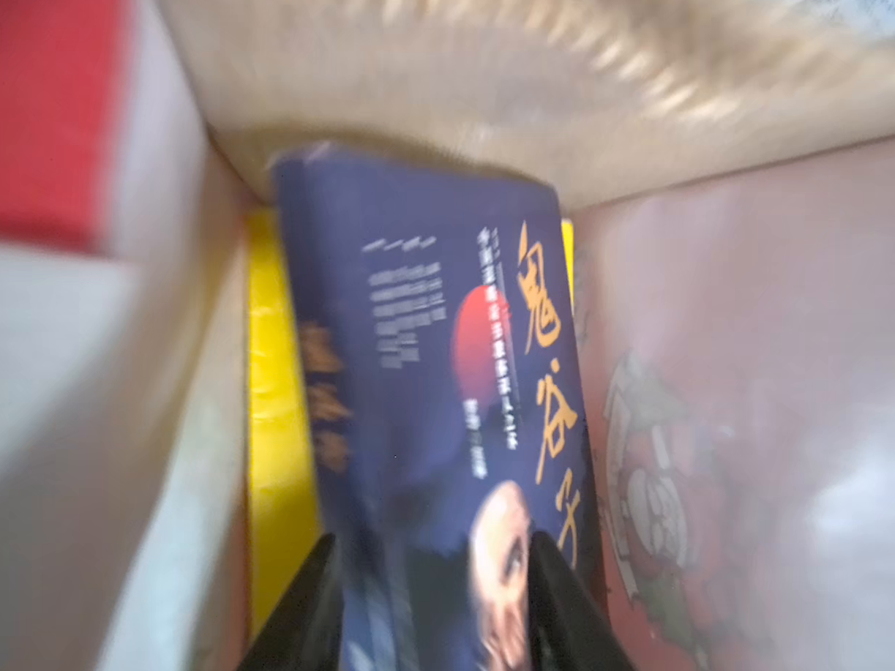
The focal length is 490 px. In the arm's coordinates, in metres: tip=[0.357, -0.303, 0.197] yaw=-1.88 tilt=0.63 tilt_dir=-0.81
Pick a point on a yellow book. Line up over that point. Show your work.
Yellow book: pixel (271, 372)
Where the gripper would land: (418, 540)
Offset right in the picture: about -0.028 m
Offset up in the picture: about 0.027 m
Picture right, in the arm's axes = (cos(yaw), sin(yaw)) = (cos(-1.88), sin(-1.88)) = (-0.304, -0.953)
Picture up, in the arm's axes = (-sin(yaw), cos(yaw)) = (0.953, -0.304)
Move = offset right * picture right + offset up * picture up = -0.028 * (-0.304, -0.953) + 0.027 * (0.953, -0.304) = (0.034, 0.018) m
Target = tip + move = (0.357, -0.303) + (0.034, 0.018) = (0.391, -0.285) m
Length of the move = sqrt(0.034^2 + 0.018^2) = 0.038 m
Lined up before the move (within 0.02 m)? 0.038 >= 0.02, so no
